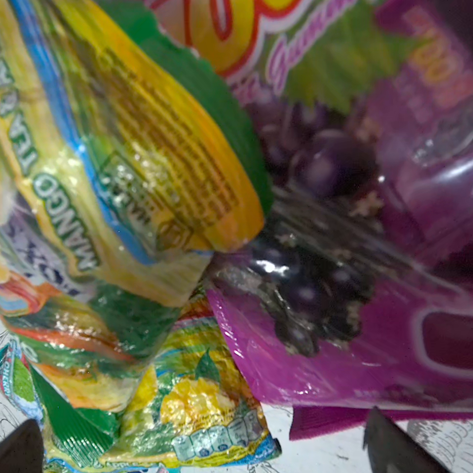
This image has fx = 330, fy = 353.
### Say how the jaws should travel, in their own frame, to arrive at the purple grape bag at column 453, row 269. A rough figure will do. Write numbers in words.
Five centimetres to the right / five centimetres up / zero centimetres back.

